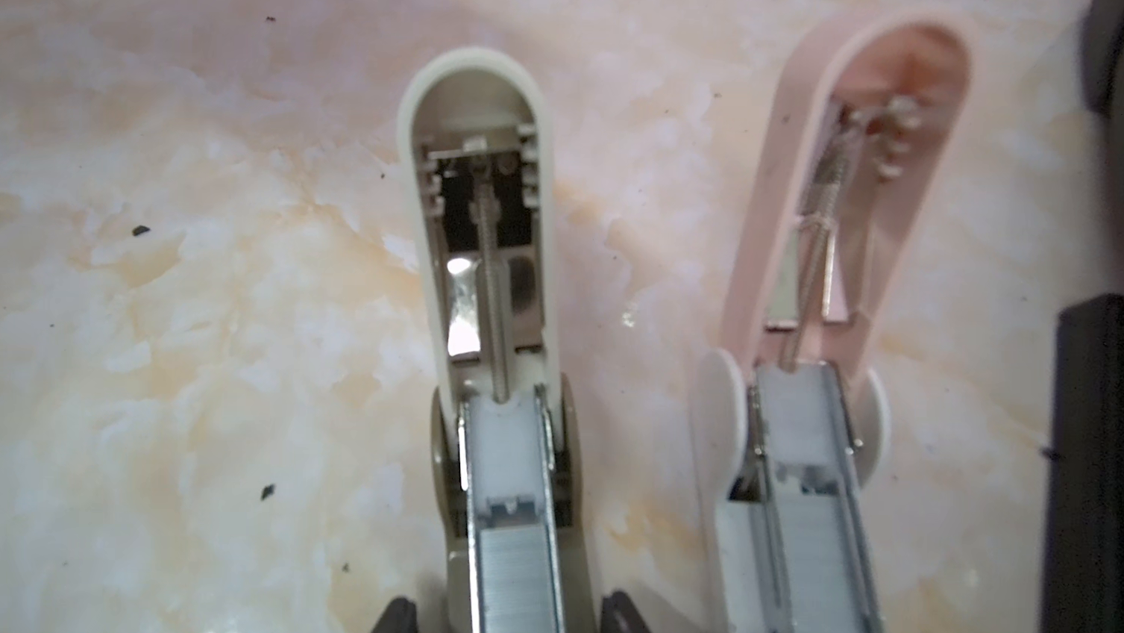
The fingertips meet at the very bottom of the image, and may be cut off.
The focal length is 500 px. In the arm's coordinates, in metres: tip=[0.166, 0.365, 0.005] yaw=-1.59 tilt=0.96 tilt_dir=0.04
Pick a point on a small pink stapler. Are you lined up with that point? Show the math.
Small pink stapler: pixel (874, 82)
Spot straight below the gripper: (499, 625)
Gap right in the picture ≈ 0.058 m
Gap up in the picture ≈ 0.063 m
Picture right, in the arm's axes = (cos(yaw), sin(yaw)) = (cos(-1.59), sin(-1.59)) = (-0.019, -1.000)
Picture up, in the arm's axes = (-sin(yaw), cos(yaw)) = (1.000, -0.019)
Move = gap right * picture right + gap up * picture up = 0.058 * (-0.019, -1.000) + 0.063 * (1.000, -0.019) = (0.062, -0.059) m
New position = tip + move = (0.166, 0.365) + (0.062, -0.059) = (0.228, 0.306) m
Length of the move = sqrt(0.062^2 + (-0.059)^2) = 0.086 m
Lined up (within 0.02 m)? 0.086 >= 0.02, so no
